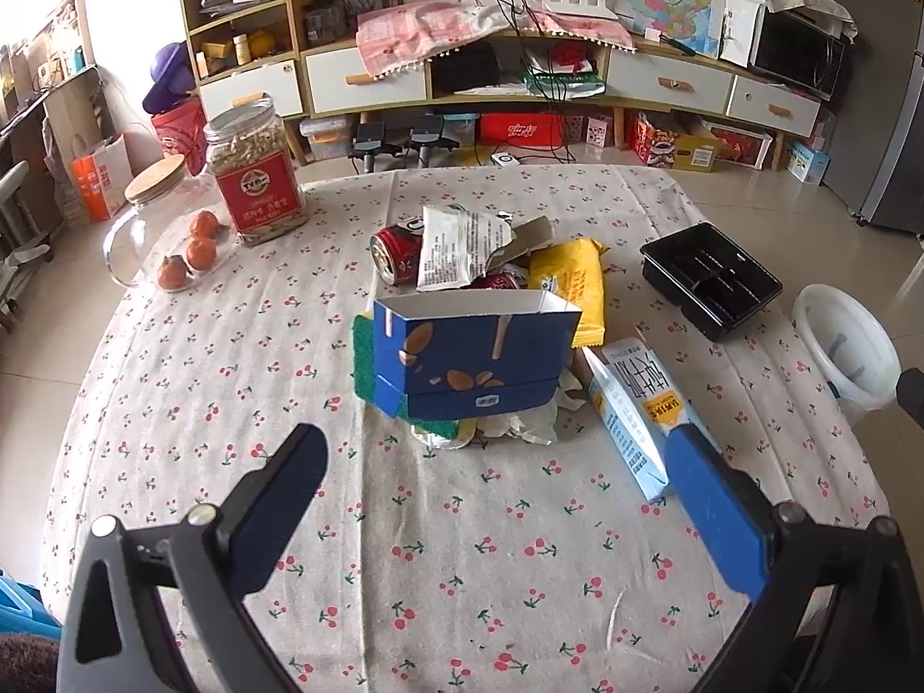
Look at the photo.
the snack box seen at (462, 353) actual length (cm): 10.4
the yellow snack bag seen at (568, 270) ↔ the cloth seen at (513, 581) distance (cm): 24.1
the snack box seen at (462, 353) depth value (cm): 19.5
the red label seen at (261, 193) distance to camera (cm): 37.1
the yellow snack bag distance from viewpoint (cm): 33.3
